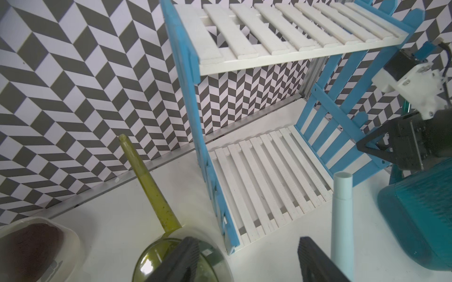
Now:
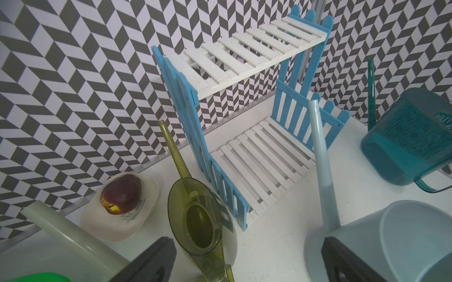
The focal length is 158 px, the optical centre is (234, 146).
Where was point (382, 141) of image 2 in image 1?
[410, 202]
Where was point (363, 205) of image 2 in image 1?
out of view
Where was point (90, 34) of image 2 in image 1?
out of view
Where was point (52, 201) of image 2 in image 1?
out of view
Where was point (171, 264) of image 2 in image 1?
on the gripper
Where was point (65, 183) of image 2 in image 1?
out of view
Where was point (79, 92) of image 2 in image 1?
out of view
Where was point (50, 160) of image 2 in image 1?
out of view
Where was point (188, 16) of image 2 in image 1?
out of view
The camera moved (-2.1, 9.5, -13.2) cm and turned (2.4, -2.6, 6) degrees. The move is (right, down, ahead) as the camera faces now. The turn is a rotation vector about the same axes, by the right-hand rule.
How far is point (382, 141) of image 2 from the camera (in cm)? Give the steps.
Match in image 1: (410, 202)
Lens distortion: small
With the camera's turn undone = (410, 202) rotated by (-2.4, 2.6, -6) degrees = (435, 192)
Parallax in x = 435 - 382 = 53 px
Pixels from centre = 435 - 234 = 201 px
Depth = (focal length · move right - pixels from centre · move ahead) / parallax = (158 · (-2.1) - 201 · (-13.2)) / 53 = (-331.8 - (-2653.2)) / 53 = 2321.4 / 53 = 43.8 cm
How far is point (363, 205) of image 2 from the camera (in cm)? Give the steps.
Match in image 1: out of view, so can't triangulate
Estimated depth ≈ 39.9 cm
